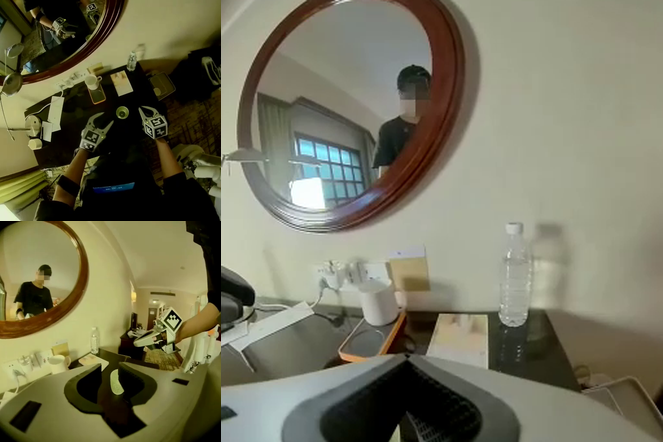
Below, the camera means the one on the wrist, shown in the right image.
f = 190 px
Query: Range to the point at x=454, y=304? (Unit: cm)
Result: around 47.0cm
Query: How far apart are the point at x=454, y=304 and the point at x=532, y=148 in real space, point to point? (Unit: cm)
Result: around 40.2cm
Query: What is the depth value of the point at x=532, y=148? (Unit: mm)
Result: around 401mm
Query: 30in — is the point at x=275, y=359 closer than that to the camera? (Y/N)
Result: Y
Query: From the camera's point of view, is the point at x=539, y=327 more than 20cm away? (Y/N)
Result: Y
